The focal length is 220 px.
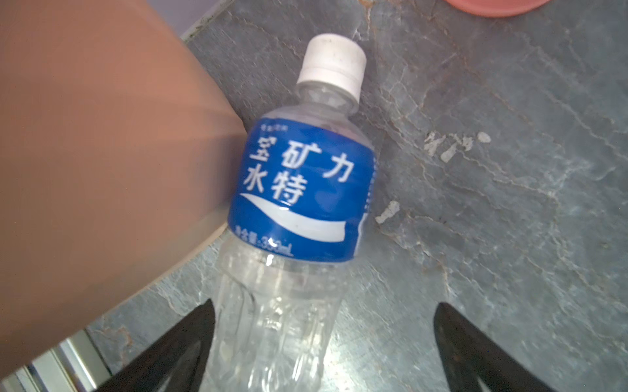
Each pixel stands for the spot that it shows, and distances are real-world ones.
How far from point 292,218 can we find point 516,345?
15.4cm

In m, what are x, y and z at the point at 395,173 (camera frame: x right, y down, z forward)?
(0.049, -0.011, 0.137)

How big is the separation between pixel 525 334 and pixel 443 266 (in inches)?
2.31

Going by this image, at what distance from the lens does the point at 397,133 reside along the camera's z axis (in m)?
0.136

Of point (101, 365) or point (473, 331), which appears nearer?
point (473, 331)

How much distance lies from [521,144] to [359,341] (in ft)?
0.486

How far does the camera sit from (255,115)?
0.146 m

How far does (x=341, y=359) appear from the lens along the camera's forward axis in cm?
14.2

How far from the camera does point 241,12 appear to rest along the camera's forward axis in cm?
14.5

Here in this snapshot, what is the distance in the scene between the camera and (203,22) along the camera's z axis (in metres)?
0.149

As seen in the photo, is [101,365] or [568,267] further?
[101,365]

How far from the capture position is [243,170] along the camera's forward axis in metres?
0.098

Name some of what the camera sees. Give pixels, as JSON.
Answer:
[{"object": "tan plant pot", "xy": [101, 153]}]

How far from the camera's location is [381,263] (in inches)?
5.45

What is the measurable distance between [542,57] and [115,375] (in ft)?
0.755

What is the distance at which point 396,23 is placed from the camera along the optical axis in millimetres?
135

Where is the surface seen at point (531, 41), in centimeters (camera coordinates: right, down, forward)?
(12.4, -8.2, 12.7)
